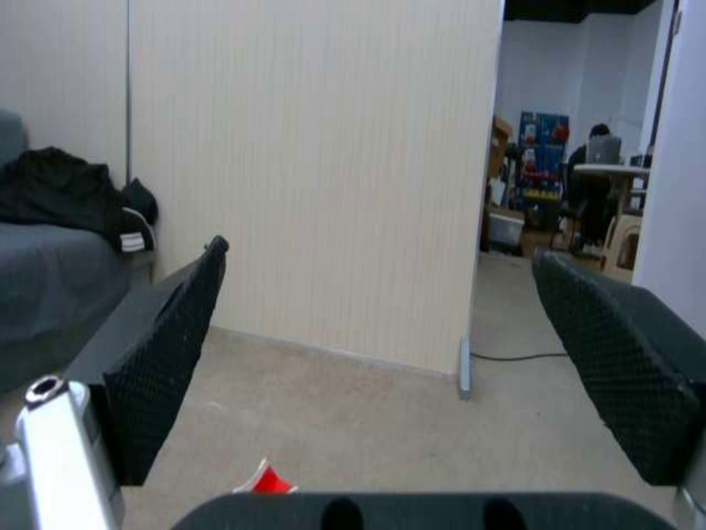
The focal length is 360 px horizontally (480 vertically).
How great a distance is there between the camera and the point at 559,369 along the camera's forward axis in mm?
1454

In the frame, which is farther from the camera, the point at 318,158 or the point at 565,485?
the point at 318,158

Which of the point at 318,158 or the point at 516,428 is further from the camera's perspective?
the point at 318,158

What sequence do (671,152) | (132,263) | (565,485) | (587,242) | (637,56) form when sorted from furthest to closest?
(637,56) > (587,242) > (132,263) > (671,152) > (565,485)

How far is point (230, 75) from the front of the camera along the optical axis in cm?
128.6

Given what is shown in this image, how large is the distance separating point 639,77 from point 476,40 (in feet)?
20.367

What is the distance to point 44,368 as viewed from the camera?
3.344 feet

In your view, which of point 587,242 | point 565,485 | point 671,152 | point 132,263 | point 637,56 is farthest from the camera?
point 637,56

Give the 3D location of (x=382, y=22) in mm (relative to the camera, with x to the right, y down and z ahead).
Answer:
(85, -604, 1191)

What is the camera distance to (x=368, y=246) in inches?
50.88

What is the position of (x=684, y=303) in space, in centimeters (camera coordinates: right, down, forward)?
(97.0, 8.2, 106.7)

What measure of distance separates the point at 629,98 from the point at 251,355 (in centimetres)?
681.8

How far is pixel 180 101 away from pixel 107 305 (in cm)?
59.5

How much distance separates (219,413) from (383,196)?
0.726m

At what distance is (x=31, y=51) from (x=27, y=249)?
86.1 cm

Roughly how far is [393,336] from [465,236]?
1.198 ft

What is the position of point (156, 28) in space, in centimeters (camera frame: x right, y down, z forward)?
(-72.7, -64.9, 130.3)

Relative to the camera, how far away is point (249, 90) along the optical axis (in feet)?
4.210

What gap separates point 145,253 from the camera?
1.319 meters

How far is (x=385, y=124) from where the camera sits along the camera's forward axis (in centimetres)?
123.3

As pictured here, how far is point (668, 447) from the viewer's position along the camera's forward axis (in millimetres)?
73

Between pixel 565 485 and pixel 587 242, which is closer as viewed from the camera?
pixel 565 485

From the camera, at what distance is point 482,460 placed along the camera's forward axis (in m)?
0.910
